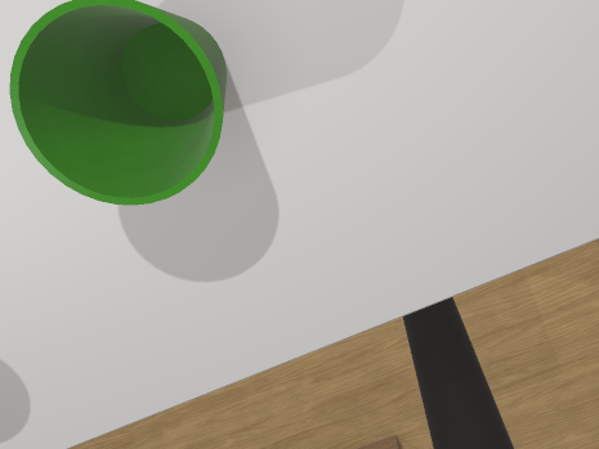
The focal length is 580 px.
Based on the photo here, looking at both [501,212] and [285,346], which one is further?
[285,346]

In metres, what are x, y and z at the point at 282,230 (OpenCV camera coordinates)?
(-0.009, 0.003, 0.308)

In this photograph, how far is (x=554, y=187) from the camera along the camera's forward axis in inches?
11.50

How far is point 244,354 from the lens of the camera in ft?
1.11

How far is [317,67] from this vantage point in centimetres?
27.3

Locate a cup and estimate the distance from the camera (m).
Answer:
[119,98], 0.268 m

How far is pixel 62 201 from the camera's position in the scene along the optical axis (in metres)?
0.30

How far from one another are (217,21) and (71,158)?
9.5 cm

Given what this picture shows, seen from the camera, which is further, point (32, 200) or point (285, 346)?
point (285, 346)

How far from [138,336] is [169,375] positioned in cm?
3.1

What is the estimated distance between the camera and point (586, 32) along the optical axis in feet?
0.86

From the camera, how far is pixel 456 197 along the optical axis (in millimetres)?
296

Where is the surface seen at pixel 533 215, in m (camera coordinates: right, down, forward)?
(0.123, -0.005, 0.299)

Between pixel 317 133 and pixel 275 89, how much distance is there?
1.17 inches

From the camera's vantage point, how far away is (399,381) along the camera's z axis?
141.3cm

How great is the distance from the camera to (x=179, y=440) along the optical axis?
1.51m

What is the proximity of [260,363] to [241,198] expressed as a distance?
0.10 m
